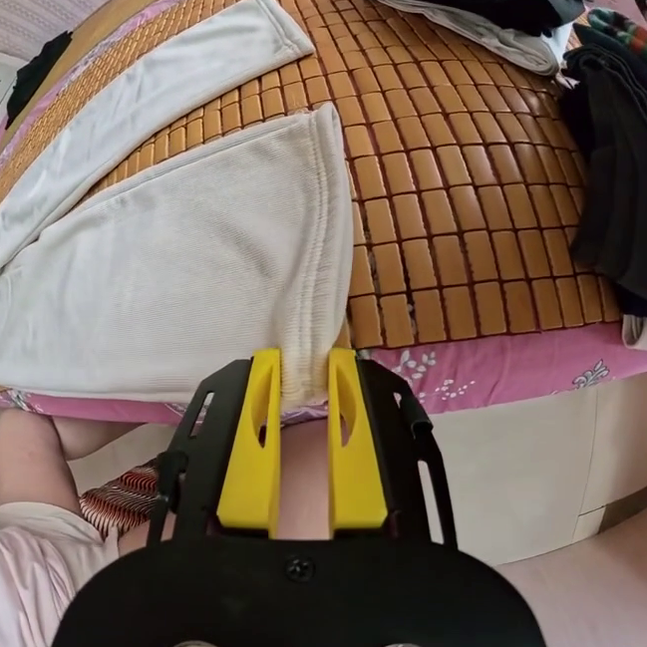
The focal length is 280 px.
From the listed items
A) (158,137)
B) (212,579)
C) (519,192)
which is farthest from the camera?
(158,137)

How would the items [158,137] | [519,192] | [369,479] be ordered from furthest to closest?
1. [158,137]
2. [519,192]
3. [369,479]

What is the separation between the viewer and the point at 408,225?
0.203 m

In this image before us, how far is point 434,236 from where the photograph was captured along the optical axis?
0.654 feet

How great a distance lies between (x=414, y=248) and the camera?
0.201 m

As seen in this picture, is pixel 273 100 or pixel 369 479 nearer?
pixel 369 479

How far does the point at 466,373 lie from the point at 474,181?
151 millimetres

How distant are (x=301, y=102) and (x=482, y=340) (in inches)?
10.54

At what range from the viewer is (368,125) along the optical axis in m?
0.215

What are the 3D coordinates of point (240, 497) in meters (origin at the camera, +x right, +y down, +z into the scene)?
(-0.020, 0.042, 0.058)

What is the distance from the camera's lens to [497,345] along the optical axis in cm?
18.4

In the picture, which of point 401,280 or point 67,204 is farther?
point 67,204

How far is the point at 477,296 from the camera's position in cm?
18.8

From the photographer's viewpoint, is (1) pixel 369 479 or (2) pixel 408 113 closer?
(1) pixel 369 479

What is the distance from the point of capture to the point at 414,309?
19.8cm

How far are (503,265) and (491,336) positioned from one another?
0.054 m

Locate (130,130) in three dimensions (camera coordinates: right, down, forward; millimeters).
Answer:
(-252, -270, 270)

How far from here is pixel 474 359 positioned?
191mm

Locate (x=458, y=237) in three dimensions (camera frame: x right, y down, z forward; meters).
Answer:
(0.101, -0.066, 0.194)

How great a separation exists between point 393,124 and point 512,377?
232 millimetres

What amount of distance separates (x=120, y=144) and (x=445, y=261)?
41.7 centimetres

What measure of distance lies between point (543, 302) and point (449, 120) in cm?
17.1

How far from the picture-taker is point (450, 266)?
7.64 inches
